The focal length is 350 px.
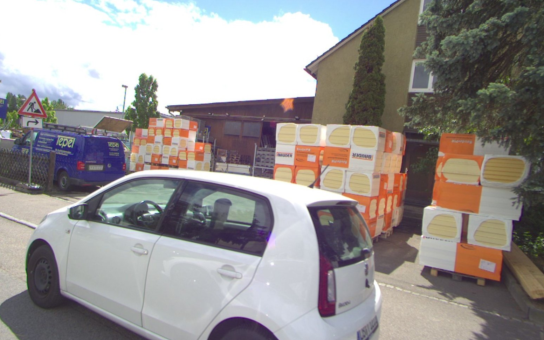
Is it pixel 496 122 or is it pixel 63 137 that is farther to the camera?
pixel 63 137

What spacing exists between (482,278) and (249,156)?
59.3ft

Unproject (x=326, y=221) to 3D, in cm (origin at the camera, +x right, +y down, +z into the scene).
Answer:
(36, 32, 226)

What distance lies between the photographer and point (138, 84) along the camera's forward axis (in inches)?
1488

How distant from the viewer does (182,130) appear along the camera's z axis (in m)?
18.4

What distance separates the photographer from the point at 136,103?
37676mm

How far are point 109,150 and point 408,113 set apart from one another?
9614 mm

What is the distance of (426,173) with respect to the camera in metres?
11.3

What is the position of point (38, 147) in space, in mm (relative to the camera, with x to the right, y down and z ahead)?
(-8396, -787, 12295)

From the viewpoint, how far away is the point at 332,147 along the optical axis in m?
7.90

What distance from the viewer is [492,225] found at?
566cm

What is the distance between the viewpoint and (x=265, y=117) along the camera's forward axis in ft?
76.5

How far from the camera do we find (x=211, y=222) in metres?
4.16

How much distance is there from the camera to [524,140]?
483 cm

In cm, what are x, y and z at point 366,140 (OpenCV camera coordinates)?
(203, -62, 750)

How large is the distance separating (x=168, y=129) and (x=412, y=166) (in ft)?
41.6

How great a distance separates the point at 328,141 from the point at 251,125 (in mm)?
16421

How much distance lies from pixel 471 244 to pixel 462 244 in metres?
0.26

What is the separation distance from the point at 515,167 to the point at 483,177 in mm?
472

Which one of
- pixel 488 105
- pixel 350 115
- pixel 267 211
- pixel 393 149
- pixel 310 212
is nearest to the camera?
pixel 310 212

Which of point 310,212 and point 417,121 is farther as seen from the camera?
point 417,121

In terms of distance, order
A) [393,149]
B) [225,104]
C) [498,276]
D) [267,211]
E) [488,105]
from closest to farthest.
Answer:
[267,211] → [488,105] → [498,276] → [393,149] → [225,104]
